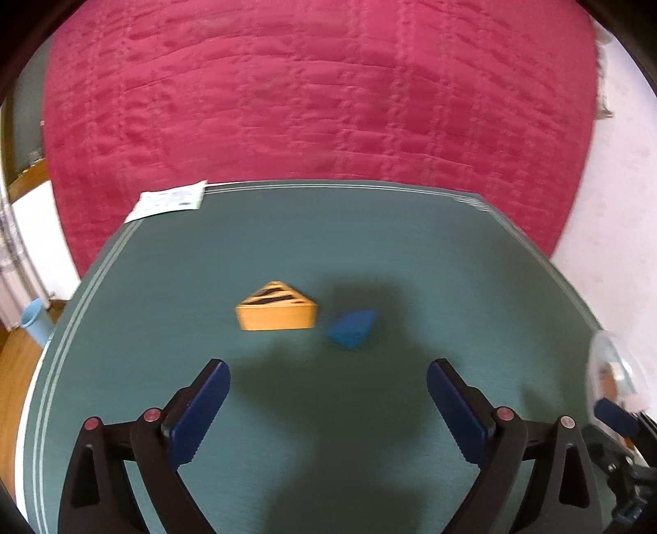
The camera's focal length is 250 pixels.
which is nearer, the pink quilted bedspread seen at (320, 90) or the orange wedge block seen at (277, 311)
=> The orange wedge block.
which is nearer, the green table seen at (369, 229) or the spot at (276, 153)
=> The green table seen at (369, 229).
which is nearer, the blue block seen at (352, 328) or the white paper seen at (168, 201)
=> The blue block.
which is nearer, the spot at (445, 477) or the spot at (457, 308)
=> The spot at (445, 477).
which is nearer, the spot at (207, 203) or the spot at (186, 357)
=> The spot at (186, 357).
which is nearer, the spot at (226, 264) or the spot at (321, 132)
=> The spot at (226, 264).
